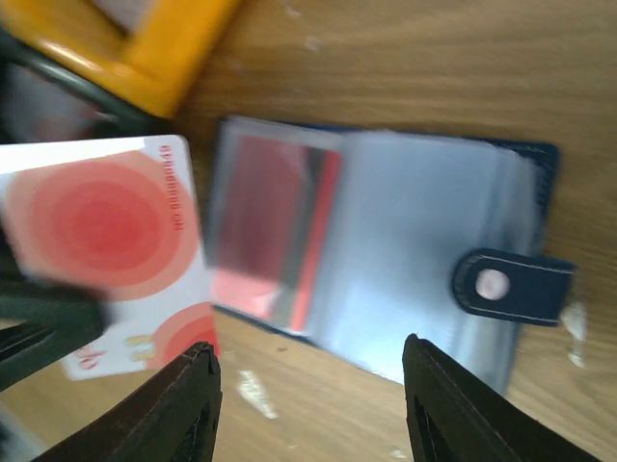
- the spot at x=509, y=97 depth estimate: 14 cm
- depth order the spot at x=144, y=281 vs the spot at x=228, y=282 - farther: the spot at x=228, y=282
- farther object (the spot at x=489, y=250 | the spot at x=200, y=192): the spot at x=200, y=192
- z offset the spot at x=298, y=162 from the spot at x=601, y=82: 4 cm
